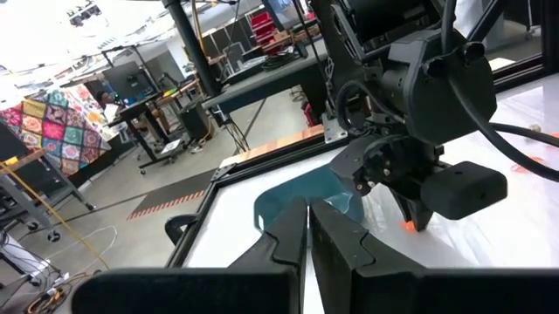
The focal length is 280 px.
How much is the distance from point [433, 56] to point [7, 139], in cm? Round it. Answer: That's roughly 482 cm.
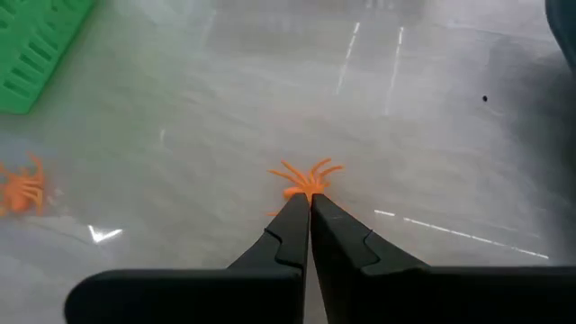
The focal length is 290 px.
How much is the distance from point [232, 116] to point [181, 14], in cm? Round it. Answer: That's roughly 7 cm.
